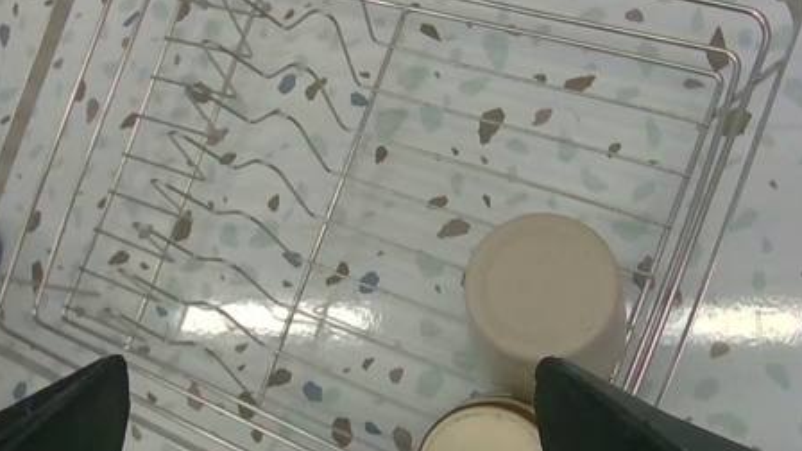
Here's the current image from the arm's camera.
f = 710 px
Along the gripper's pointing direction, would the rack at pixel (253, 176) lie beyond a 20 cm advance? Answer yes or no. -> yes
What left-right shift would put the TCP in line with the rack in centimetres? Round it. -> left 6 cm
